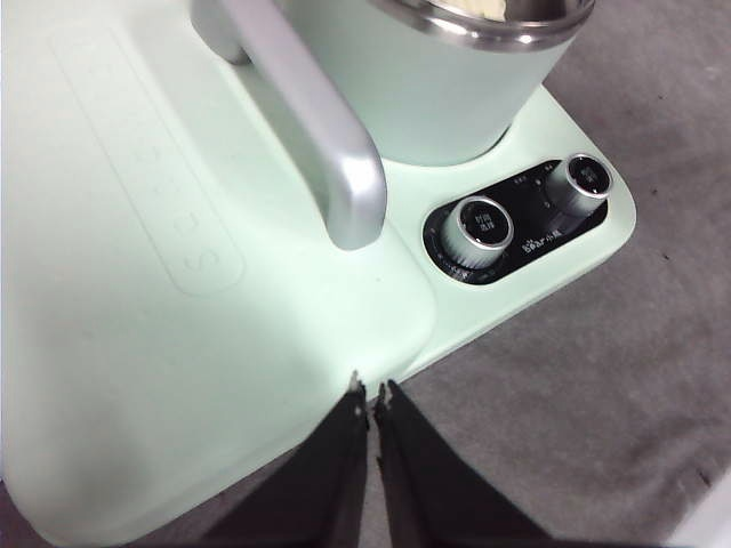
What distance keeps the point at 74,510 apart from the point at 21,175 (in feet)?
0.409

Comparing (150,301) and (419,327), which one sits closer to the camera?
(150,301)

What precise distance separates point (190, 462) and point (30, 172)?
4.99 inches

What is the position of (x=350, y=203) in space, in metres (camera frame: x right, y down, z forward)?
(-0.009, -0.027, 0.197)

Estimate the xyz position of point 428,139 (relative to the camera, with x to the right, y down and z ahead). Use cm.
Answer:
(2.9, -7.2, 27.7)

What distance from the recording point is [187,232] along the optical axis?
0.203 m

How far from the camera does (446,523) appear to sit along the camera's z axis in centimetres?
6.9

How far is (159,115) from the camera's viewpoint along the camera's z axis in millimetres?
225

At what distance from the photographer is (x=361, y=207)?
19.9 centimetres

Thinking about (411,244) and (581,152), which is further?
(581,152)

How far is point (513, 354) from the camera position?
0.321m

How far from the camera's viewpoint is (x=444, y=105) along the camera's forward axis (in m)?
0.256

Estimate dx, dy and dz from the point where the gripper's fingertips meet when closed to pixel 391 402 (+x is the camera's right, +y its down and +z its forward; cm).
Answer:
(0.2, -0.3, -1.7)

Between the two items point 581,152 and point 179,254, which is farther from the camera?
point 581,152

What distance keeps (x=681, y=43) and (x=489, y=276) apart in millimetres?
457

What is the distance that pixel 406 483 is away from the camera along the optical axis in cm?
8.3

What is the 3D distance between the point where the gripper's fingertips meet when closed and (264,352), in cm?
7.7

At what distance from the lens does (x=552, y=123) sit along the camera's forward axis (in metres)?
0.347

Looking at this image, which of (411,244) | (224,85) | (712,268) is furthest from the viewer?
(712,268)

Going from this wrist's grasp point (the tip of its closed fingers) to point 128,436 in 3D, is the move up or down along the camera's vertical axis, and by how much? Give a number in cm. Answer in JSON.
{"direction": "down", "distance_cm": 2.2}

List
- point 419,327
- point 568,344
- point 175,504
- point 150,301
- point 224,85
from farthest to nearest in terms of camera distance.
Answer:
1. point 568,344
2. point 224,85
3. point 419,327
4. point 150,301
5. point 175,504

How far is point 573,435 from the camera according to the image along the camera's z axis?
0.307 metres

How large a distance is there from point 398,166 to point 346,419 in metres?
0.210

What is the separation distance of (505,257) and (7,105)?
23.7 cm

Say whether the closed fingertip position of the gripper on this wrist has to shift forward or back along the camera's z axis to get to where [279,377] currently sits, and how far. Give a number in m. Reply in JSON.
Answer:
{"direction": "forward", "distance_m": 0.062}

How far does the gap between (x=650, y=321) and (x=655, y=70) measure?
291 millimetres

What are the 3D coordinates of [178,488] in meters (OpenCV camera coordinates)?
(-0.061, 0.067, 0.164)
